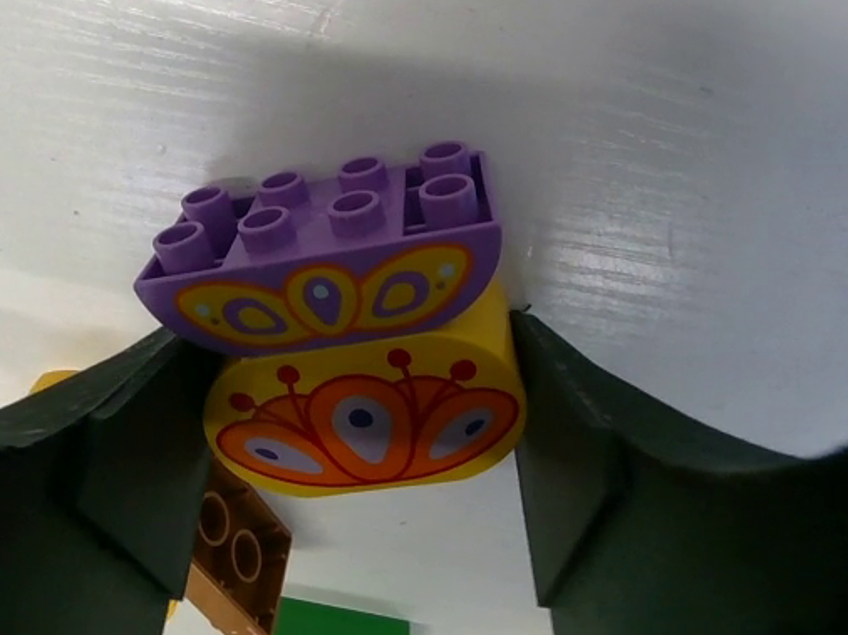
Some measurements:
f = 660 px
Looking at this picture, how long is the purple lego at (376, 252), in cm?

I'd guess 5.9 centimetres.

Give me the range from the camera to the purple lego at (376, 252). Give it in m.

0.099 metres from the camera.

